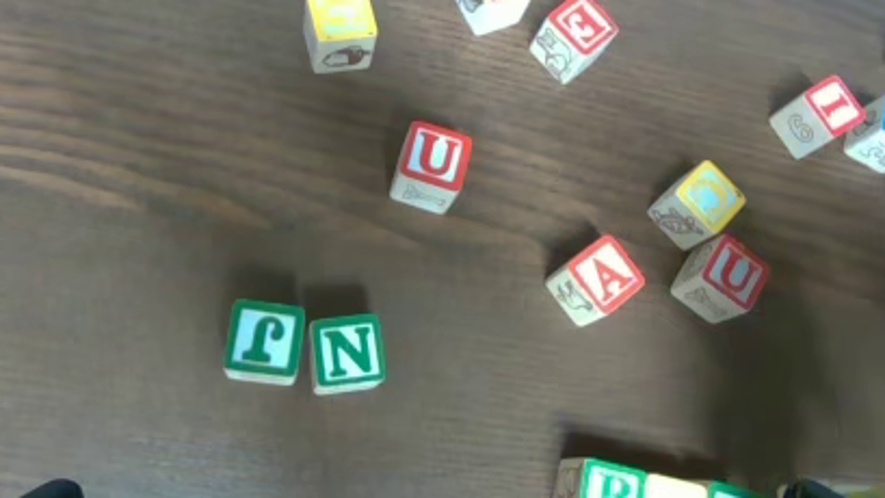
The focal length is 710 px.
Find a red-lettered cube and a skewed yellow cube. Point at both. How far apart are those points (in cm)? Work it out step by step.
Red-lettered cube: at (600, 280), depth ≈ 33.2 cm
Skewed yellow cube: at (340, 20), depth ≈ 34.1 cm
Gap across the image ≈ 17.7 cm
Depth gap = 34.1 − 33.2 = 0.9 cm
Straight-line distance = √(gap across the image² + depth gap²) = √(17.7² + 0.9²) = 17.7 cm
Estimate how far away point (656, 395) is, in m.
0.35
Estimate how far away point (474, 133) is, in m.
0.37
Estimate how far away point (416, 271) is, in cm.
34.7
